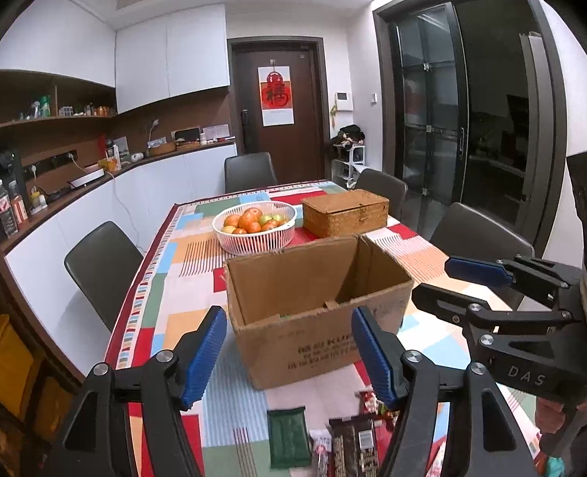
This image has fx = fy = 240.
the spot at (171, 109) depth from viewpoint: 178 cm.
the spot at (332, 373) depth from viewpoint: 32 cm.
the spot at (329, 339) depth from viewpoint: 27 cm.
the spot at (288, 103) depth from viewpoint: 224 cm.
